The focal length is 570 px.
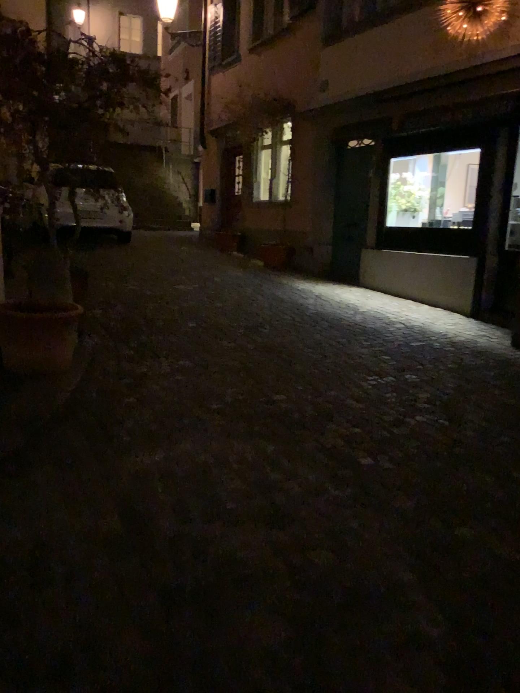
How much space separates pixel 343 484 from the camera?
275cm

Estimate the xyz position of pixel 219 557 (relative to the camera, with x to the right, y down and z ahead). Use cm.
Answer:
(-15, 82, 215)

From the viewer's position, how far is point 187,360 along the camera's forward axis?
448 centimetres

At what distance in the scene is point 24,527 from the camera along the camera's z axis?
2256 mm

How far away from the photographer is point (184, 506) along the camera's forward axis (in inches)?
97.6

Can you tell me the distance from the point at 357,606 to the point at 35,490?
1482 millimetres

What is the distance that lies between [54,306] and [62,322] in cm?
12

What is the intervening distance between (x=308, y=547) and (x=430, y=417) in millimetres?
1641

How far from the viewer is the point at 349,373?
4.30 m

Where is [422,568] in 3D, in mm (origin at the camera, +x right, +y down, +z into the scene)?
(607, 853, 2135)

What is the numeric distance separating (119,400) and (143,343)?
1196 mm

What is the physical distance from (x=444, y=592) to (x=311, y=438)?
4.28 ft

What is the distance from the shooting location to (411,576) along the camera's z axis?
6.84 ft

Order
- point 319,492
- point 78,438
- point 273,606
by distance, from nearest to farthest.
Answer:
point 273,606
point 319,492
point 78,438

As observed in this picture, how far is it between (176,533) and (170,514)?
0.13m

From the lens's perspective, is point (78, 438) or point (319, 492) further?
point (78, 438)

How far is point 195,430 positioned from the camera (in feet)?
10.8

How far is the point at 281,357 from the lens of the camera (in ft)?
15.2

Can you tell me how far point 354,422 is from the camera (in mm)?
3461

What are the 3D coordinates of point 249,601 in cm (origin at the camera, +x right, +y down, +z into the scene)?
(-3, 88, 193)

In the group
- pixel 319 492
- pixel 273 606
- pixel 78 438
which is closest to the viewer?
pixel 273 606

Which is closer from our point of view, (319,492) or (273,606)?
(273,606)
